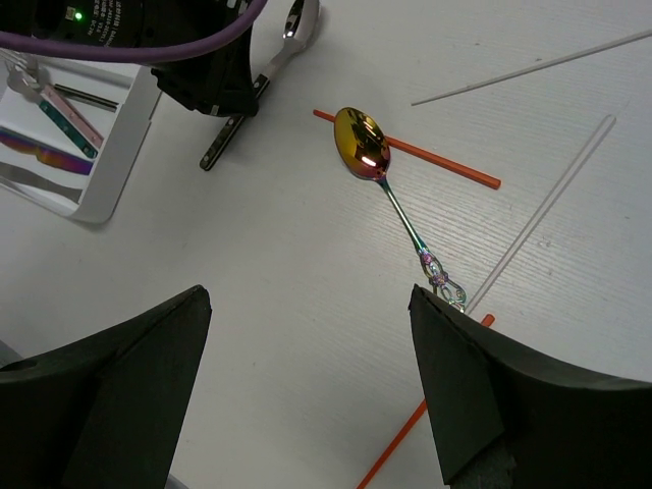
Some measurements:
**Question:** Tell me the distance from the viewpoint to pixel (537, 260). (Unit: cm)
**Answer:** approx. 31.3 cm

**Question:** How far is pixel (414, 434) to pixel (439, 252), in cm?
**Answer:** approx. 15.1 cm

**Question:** what is the distance from camera to pixel (97, 96) minus the distance to pixel (337, 65)
(Unit: cm)
**Answer:** approx. 9.3 cm

**Question:** What distance is pixel (414, 434) from the camera at, in cm?
**Answer:** approx. 32.1 cm

